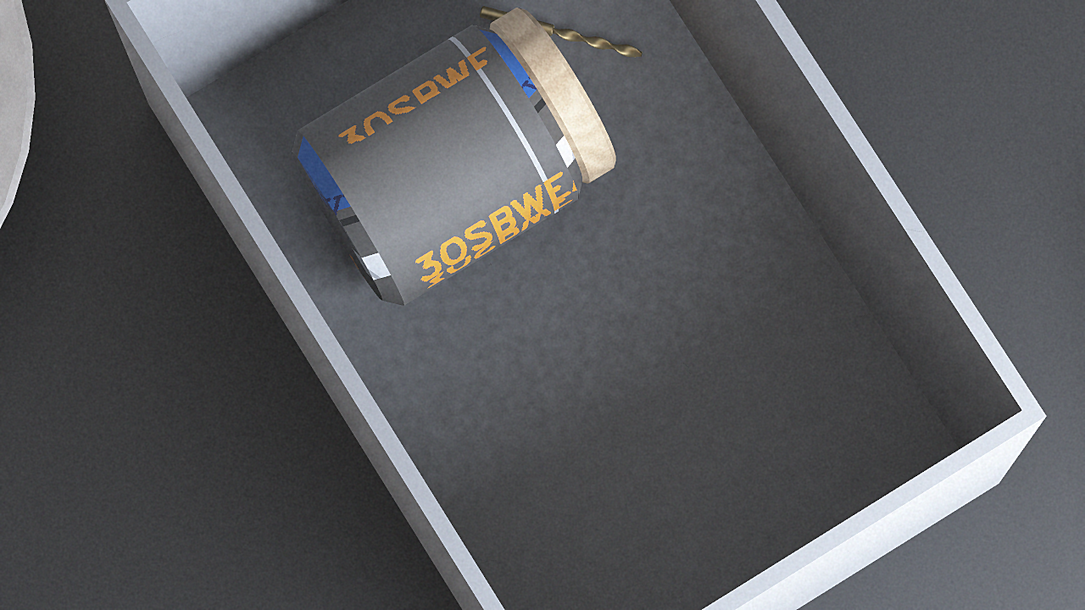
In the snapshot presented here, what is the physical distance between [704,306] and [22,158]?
267 millimetres

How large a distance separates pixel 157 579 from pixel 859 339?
0.934 ft

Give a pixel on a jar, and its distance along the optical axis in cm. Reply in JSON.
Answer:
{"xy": [453, 155], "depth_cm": 161.7}

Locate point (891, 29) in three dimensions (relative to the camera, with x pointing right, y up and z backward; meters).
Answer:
(0.136, 0.108, -1.706)

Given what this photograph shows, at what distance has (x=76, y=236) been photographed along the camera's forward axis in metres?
1.694

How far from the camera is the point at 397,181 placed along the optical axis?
1615mm

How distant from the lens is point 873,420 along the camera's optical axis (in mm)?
1676

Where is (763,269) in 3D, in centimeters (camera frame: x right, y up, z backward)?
(8.5, 1.4, -168.7)

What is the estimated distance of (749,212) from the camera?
5.547 feet

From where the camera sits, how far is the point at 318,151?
63.92 inches

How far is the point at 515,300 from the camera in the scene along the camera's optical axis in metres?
1.685

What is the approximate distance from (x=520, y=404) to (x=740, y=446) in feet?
0.282

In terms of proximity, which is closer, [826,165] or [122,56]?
[826,165]

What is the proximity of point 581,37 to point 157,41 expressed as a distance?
184mm

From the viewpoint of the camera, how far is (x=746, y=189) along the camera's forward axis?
1.692 m

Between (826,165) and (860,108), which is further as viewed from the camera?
(860,108)

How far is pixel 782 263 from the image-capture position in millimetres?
1687
